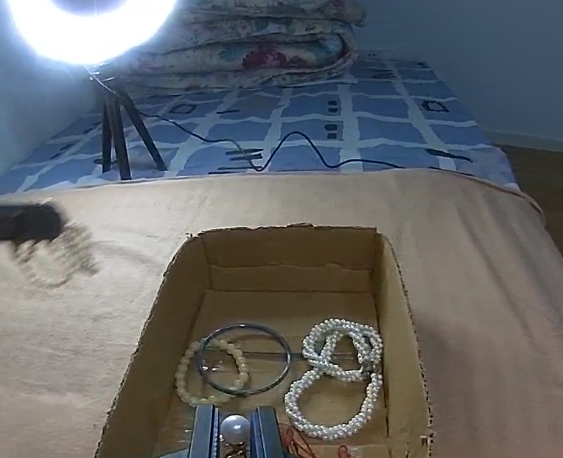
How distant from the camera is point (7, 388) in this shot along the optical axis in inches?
12.81

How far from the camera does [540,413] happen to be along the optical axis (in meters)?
0.280

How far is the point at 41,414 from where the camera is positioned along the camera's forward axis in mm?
301

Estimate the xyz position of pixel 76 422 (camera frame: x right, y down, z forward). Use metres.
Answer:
(-0.154, 0.143, 0.296)

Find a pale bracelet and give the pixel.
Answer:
(213, 372)

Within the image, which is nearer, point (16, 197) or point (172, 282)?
point (172, 282)

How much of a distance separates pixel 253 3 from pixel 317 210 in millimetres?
736

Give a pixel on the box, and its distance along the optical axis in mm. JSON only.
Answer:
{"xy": [401, 319], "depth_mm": 299}

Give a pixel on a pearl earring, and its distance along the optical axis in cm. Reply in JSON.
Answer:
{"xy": [233, 429], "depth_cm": 11.1}

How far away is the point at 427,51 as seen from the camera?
1.500m

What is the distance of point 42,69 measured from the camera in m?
1.003

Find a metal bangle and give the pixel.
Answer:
(246, 359)

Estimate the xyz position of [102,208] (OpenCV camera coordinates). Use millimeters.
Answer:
(-245, -33, 596)

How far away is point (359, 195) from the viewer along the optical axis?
566 millimetres

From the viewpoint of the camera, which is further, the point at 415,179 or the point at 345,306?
the point at 415,179

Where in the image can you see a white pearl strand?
(334, 380)

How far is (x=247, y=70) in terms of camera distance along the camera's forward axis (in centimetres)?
115.4

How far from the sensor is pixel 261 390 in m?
0.310

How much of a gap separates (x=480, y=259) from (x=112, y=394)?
1.235 ft

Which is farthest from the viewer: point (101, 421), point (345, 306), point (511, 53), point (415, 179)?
point (511, 53)

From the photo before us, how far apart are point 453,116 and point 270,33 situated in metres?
0.495

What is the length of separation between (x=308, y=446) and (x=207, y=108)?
902mm
